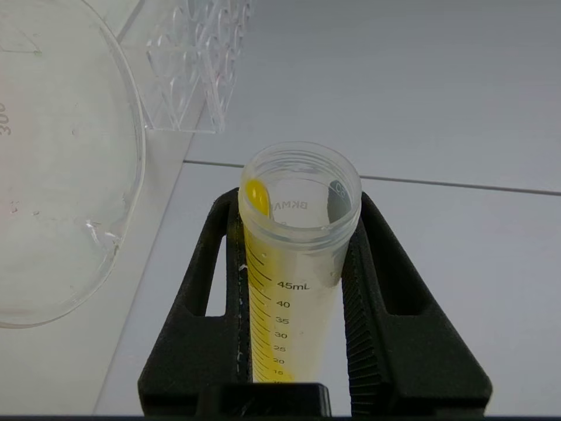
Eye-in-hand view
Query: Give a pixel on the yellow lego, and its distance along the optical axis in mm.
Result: not in frame
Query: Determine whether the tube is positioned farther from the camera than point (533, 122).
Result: no
